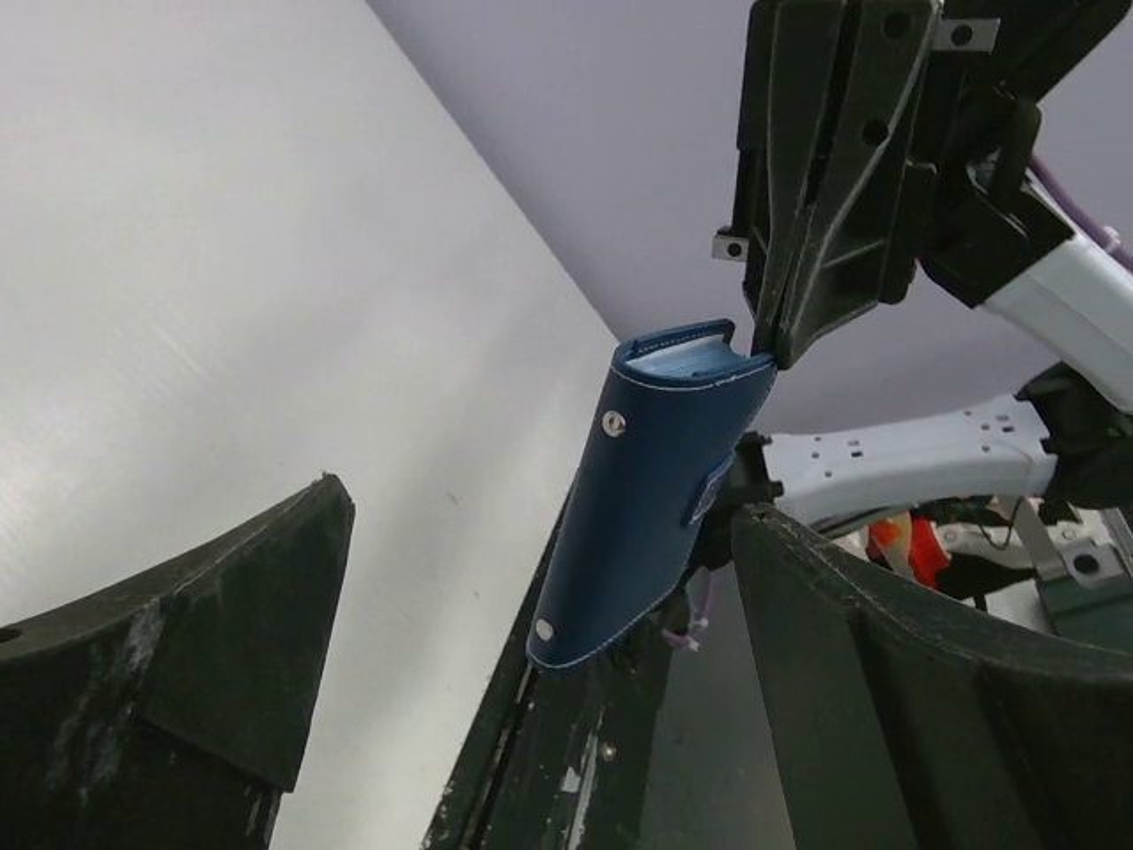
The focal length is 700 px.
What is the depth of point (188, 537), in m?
0.315
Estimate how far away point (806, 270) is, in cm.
21.2
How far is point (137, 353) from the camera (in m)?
0.334
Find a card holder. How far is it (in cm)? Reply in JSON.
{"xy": [682, 397], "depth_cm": 18.2}
